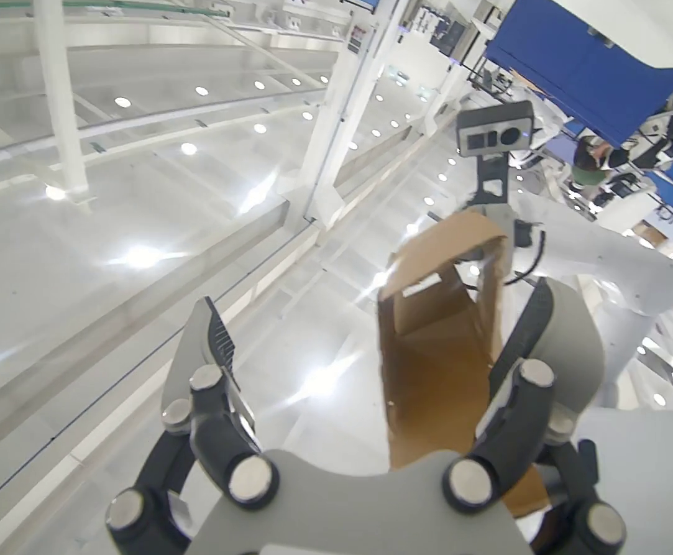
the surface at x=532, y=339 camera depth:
0.081 m
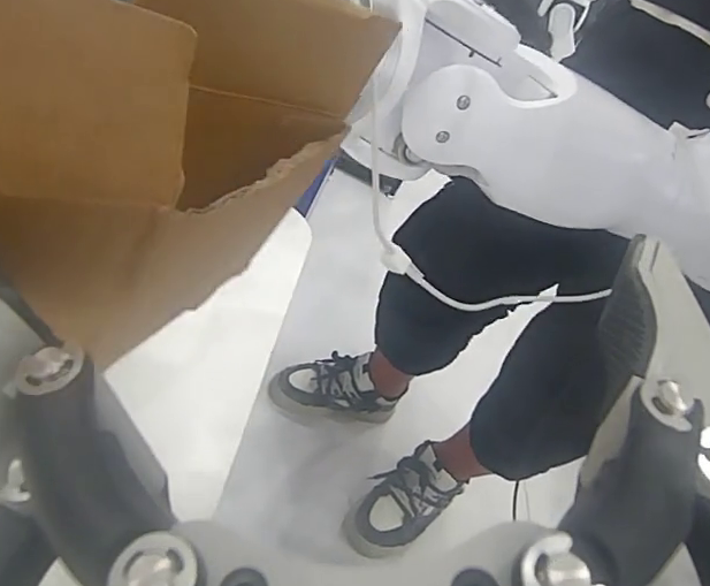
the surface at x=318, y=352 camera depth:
1.439 m
